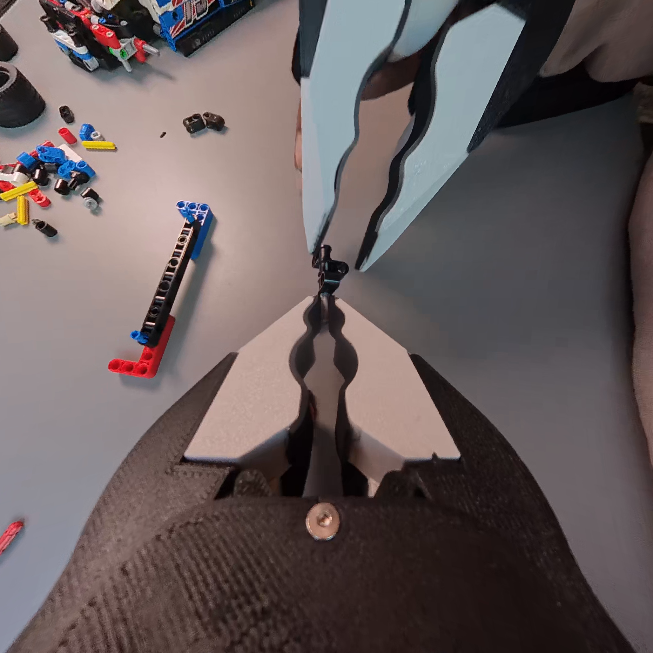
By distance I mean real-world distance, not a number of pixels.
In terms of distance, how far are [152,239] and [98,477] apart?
0.146 meters

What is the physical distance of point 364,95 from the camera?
16.0 cm

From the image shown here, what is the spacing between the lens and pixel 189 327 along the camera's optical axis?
17.3cm

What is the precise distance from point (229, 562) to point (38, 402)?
184 millimetres

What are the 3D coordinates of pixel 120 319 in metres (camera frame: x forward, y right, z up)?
(0.174, -0.126, 0.004)

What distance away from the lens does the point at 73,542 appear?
0.446 feet

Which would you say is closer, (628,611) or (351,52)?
(351,52)

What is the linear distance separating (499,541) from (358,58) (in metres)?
0.142

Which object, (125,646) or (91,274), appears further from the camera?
(91,274)

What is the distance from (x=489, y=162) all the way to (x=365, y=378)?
0.730 feet

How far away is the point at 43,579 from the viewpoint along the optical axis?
131 mm

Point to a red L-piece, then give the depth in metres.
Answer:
(149, 360), 0.158 metres

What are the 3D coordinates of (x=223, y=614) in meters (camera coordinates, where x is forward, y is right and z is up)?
(0.040, -0.014, -0.041)

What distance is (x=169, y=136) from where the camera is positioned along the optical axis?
0.736 ft

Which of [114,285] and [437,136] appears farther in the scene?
[114,285]

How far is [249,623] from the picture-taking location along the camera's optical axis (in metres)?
0.039

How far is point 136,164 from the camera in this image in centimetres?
21.5

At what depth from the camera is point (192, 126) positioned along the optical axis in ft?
0.722

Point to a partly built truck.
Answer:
(134, 24)
